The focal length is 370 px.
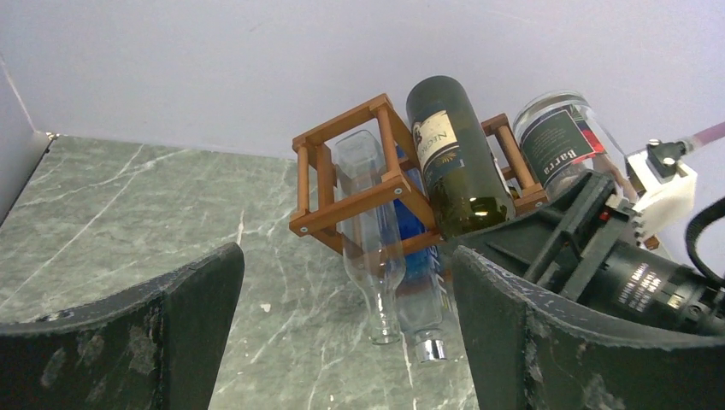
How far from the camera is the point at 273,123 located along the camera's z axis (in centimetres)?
59.1

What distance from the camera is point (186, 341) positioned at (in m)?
0.100

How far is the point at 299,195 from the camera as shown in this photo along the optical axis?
0.391m

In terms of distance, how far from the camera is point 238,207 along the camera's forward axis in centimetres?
55.4

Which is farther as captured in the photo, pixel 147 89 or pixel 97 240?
pixel 147 89

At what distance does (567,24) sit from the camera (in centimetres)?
51.0

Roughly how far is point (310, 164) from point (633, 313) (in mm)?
340

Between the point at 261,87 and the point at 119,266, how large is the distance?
307 mm

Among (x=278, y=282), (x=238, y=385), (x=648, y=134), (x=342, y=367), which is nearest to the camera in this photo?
(x=238, y=385)

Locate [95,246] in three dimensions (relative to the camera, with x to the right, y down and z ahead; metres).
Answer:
(-0.338, 0.050, 0.463)

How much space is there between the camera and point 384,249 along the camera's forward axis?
371mm

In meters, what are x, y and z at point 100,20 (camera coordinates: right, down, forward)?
(-0.324, -0.232, 0.453)

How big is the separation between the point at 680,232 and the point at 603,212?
0.733 m

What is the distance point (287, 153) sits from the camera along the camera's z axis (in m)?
0.637

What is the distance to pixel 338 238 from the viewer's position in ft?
1.322

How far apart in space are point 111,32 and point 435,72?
43.8 cm

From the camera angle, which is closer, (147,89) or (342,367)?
(342,367)

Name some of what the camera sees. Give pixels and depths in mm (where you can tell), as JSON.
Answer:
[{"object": "table", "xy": [128, 213], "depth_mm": 502}, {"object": "blue bottle", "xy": [419, 264], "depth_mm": 450}, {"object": "clear jar", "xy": [560, 140]}, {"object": "clear bottle", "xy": [372, 247]}]
